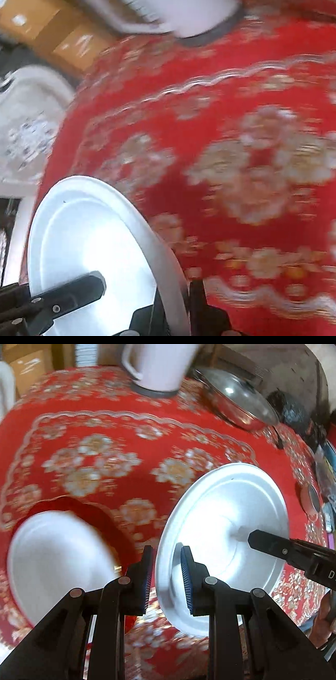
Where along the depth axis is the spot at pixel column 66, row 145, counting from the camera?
0.572 m
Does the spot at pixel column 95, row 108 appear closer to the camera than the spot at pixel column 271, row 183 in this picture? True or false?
false
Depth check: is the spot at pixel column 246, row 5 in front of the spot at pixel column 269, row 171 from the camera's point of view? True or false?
false
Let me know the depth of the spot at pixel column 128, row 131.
0.409 m
